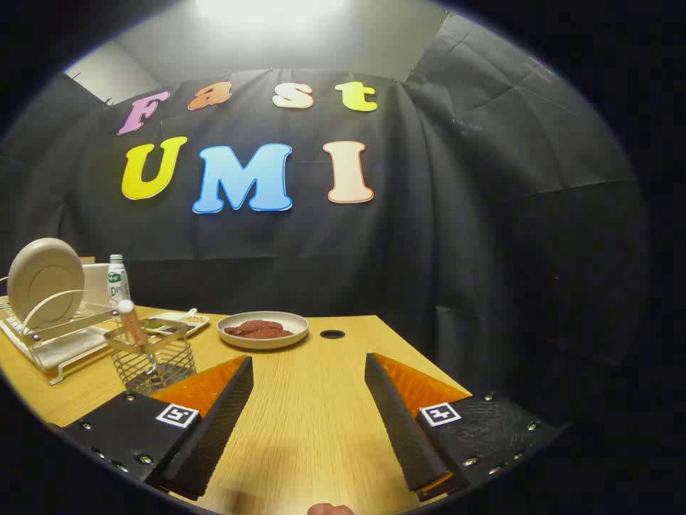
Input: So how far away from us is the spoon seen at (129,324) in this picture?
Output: 11.1 centimeters.
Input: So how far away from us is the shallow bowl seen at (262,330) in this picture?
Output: 44.1 centimeters.
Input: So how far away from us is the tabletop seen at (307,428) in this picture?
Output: 16.7 centimeters.
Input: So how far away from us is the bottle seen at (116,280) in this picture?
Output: 36.9 centimeters.
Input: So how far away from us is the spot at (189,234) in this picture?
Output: 67.2 centimeters.
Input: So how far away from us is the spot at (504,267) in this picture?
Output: 58.9 centimeters.
